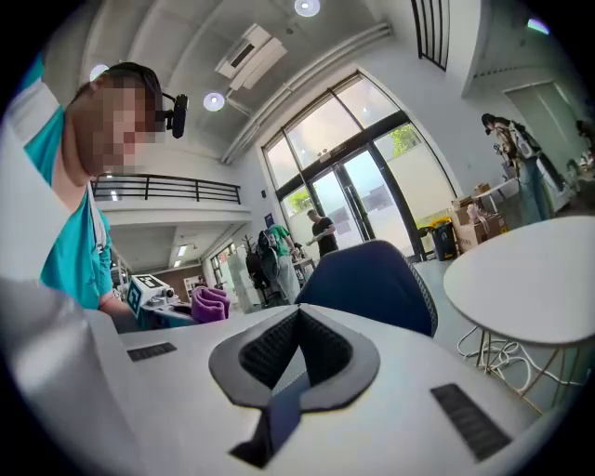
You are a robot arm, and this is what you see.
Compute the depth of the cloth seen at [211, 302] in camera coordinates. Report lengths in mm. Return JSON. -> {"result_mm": 201}
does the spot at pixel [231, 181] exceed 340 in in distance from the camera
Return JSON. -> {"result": false}
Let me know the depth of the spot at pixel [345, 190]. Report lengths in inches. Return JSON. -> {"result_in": 109.1}
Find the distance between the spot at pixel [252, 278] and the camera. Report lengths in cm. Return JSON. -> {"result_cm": 302.3}
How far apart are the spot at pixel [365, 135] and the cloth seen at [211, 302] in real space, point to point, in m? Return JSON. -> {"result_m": 3.413}
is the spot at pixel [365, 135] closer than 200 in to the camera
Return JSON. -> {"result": true}
